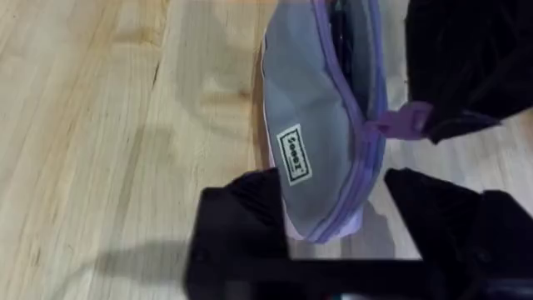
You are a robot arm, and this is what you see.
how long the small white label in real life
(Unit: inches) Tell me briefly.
About 1.6 inches, I think.
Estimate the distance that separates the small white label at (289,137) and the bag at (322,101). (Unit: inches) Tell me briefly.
approx 1.4 inches
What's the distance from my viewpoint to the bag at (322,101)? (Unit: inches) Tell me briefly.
About 7.8 inches.
